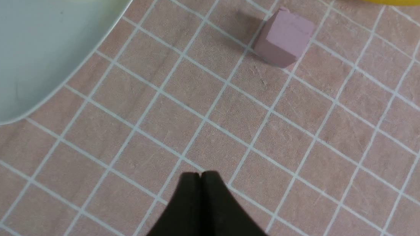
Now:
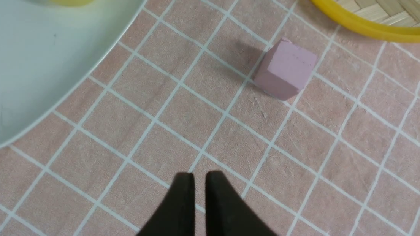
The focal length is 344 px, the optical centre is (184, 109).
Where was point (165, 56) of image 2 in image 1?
[167, 28]
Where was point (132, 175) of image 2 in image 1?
[140, 142]
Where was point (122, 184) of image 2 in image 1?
[132, 151]
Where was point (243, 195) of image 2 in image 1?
[243, 159]
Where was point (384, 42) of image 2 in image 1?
[383, 6]
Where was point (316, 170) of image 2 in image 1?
[313, 133]
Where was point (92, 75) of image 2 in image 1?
[98, 50]
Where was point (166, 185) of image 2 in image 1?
[172, 151]
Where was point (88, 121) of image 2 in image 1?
[97, 93]
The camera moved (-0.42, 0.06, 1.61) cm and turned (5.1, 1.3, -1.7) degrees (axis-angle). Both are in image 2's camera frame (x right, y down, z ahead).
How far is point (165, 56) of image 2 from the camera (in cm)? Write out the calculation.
Same point in image 1: (167, 28)
Lens distortion: small
Without the rotation = (167, 28) rotated by (-5.1, -1.3, 1.7) degrees = (161, 59)
Parallax in x = 161 - 165 = -4 px, too small to triangulate
Depth by eye ~ 30.5 cm
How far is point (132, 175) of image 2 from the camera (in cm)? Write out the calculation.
Same point in image 1: (140, 142)
Lens distortion: small
Without the rotation = (140, 142) rotated by (-5.1, -1.3, 1.7) degrees = (130, 172)
Parallax in y = 172 - 175 = -3 px, too small to triangulate
Depth by eye ~ 27.8 cm
